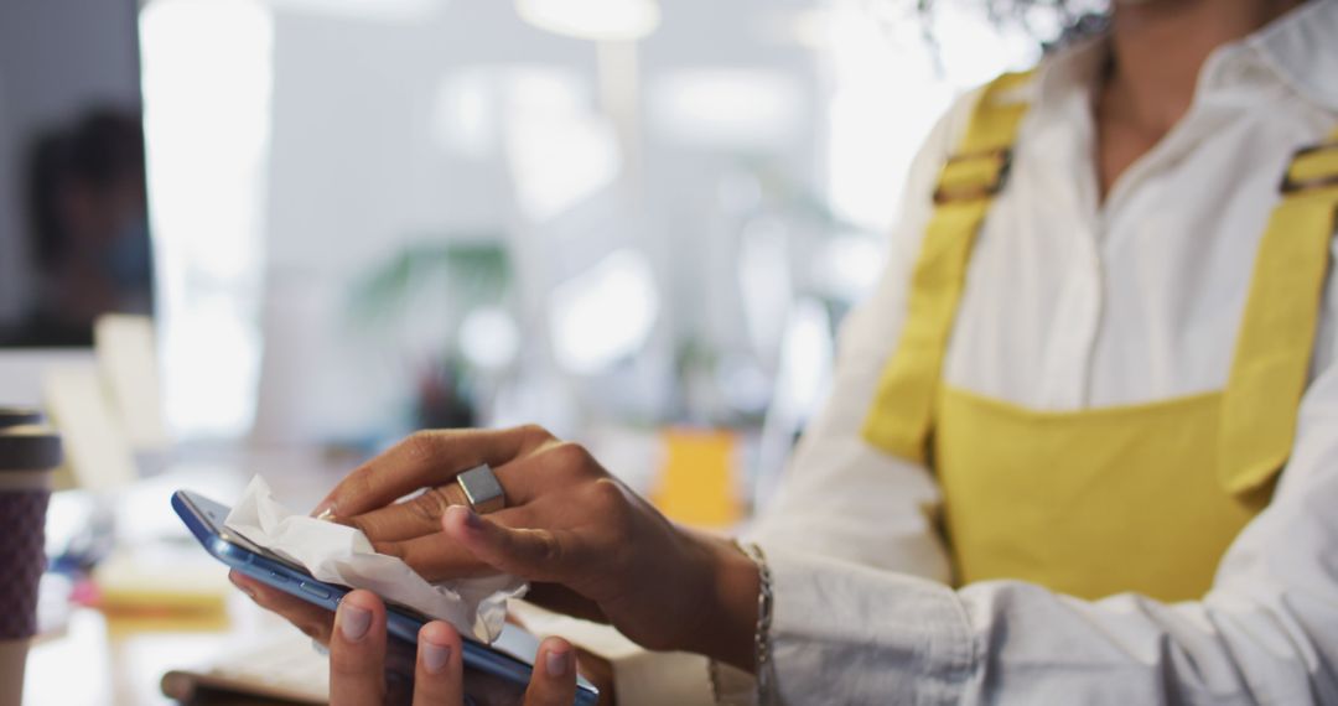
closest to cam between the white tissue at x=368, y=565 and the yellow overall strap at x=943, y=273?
The white tissue
